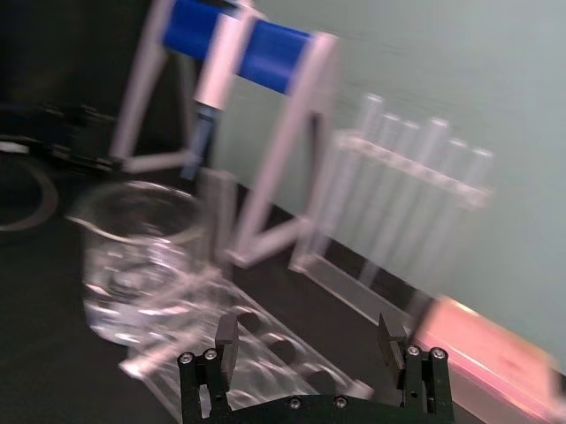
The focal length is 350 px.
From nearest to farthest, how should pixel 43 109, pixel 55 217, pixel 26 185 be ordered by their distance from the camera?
pixel 43 109 → pixel 55 217 → pixel 26 185

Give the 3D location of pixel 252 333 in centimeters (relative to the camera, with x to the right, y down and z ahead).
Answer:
(-3.0, 12.0, 34.5)

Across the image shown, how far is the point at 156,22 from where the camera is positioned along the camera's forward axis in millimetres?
507

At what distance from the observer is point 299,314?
1.268 ft

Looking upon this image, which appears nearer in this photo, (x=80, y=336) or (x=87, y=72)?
(x=80, y=336)

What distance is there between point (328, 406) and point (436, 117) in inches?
27.70

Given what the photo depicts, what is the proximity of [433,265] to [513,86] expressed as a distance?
395mm

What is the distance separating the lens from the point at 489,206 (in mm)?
689

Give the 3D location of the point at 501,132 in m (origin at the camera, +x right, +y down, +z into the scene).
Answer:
(0.404, -0.147, 0.635)

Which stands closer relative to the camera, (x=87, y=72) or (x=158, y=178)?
(x=158, y=178)

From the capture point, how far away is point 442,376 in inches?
5.01

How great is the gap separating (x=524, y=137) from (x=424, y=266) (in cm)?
33.4

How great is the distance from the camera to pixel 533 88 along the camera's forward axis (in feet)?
1.93

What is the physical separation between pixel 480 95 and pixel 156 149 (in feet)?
2.05

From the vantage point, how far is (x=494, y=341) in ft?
1.13

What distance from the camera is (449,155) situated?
0.70 metres

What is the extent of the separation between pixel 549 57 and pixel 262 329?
0.63 metres

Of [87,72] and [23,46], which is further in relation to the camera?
[87,72]

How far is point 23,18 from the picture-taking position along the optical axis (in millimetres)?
654

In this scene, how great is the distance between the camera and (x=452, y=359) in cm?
32.4

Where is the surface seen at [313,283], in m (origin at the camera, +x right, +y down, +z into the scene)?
(0.039, 0.090, 0.439)

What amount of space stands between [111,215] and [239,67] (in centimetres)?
23.7

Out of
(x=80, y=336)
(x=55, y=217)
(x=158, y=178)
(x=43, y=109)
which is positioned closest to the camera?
(x=80, y=336)
